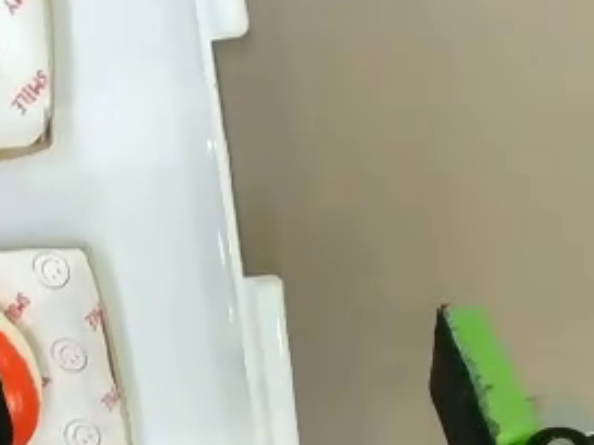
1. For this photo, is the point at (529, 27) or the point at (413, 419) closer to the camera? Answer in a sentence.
The nearer one is the point at (529, 27).
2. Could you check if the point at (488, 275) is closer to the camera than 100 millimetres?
nope
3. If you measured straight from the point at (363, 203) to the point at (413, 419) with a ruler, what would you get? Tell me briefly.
Close to 113 millimetres.
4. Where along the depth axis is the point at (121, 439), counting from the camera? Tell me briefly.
Approximately 362 millimetres.
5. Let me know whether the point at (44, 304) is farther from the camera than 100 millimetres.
yep
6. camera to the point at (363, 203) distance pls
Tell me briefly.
340 millimetres or so.
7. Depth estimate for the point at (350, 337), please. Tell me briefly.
359 millimetres, roughly.
